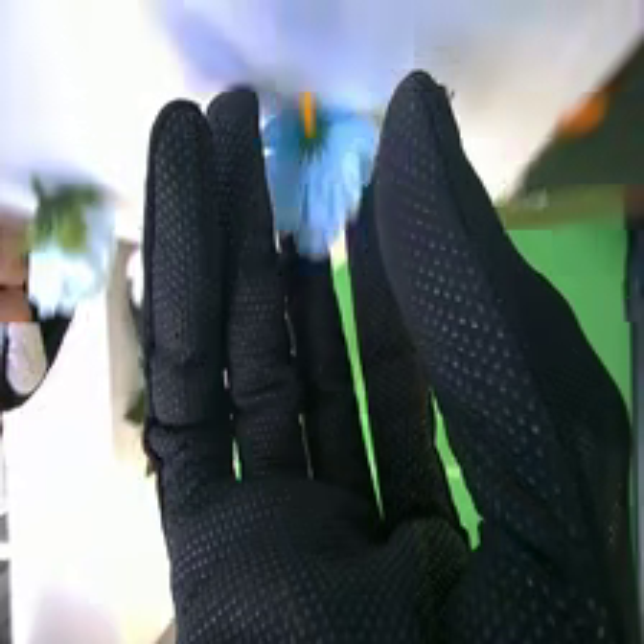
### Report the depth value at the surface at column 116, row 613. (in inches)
101.7 inches

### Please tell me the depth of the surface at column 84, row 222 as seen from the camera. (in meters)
0.167 meters

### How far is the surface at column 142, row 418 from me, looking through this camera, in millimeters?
2635 millimeters

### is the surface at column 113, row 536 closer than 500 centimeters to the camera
Yep

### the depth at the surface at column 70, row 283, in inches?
6.5 inches

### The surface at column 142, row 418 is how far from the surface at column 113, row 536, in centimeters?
54.9 centimeters

